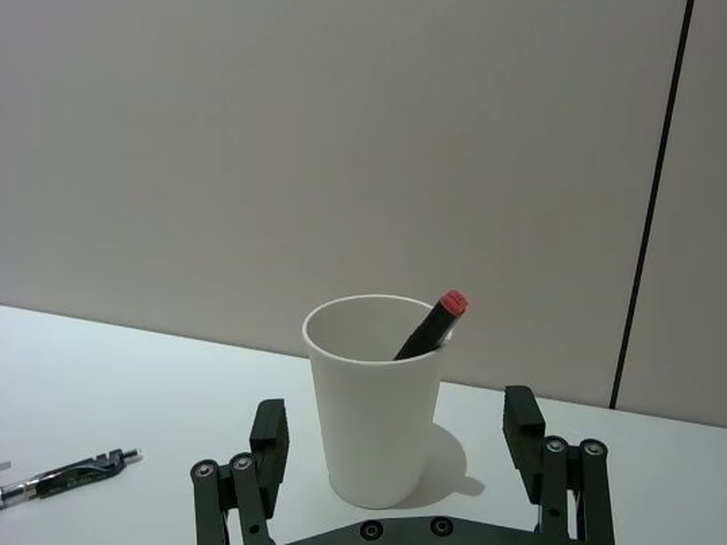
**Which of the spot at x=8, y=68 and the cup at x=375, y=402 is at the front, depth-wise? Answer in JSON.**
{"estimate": "cup at x=375, y=402"}

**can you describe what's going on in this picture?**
a white cup stands on a white table with a black, red-ended marker or pen leaning inside it. another pen lies on the table at the left, and a black two-fingered gripper reaches in from the bottom. behind it all is a plain greyish wall with a thin dark line on the right.

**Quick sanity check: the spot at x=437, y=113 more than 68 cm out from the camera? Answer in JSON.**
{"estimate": false}

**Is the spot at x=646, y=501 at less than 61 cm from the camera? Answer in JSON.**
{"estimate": true}

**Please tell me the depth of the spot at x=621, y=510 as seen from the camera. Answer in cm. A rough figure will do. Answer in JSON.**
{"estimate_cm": 32}

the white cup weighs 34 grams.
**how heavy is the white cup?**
34 grams

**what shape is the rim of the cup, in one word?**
round

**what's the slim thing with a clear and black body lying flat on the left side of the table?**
it looks like a pen.

